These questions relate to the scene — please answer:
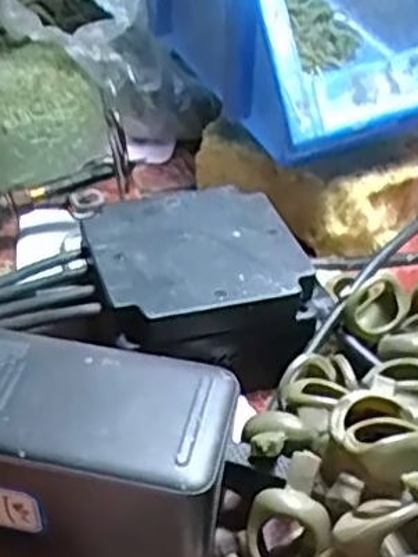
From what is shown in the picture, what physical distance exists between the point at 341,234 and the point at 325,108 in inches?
2.35

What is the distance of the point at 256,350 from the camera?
11.95 inches

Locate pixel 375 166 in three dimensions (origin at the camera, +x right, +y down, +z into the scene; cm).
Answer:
(7.6, -4.9, 38.3)

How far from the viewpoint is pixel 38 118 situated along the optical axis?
421 millimetres

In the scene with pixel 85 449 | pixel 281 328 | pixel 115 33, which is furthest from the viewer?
pixel 115 33

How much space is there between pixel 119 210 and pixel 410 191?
0.509 ft

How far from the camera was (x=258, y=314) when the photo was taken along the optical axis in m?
0.291

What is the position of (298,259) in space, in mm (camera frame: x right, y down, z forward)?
(33, -6, 304)

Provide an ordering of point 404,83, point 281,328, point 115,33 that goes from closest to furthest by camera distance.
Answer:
point 281,328 → point 404,83 → point 115,33

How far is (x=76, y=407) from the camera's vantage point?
237mm

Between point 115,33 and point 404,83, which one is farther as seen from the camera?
point 115,33

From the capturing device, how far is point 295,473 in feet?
0.761

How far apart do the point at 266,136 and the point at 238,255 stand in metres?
0.096

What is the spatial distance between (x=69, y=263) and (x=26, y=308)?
0.095ft

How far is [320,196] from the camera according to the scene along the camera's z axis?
37.5cm

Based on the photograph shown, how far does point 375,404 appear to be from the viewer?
240 mm

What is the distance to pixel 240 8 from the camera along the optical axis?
0.358 meters

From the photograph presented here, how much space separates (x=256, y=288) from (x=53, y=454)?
0.342 feet

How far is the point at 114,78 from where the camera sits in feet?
1.492

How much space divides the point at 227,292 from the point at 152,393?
60 mm

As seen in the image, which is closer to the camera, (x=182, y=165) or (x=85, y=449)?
(x=85, y=449)

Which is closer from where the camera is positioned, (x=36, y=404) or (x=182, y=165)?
(x=36, y=404)

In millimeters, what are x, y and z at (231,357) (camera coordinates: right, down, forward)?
(9, 30, 300)
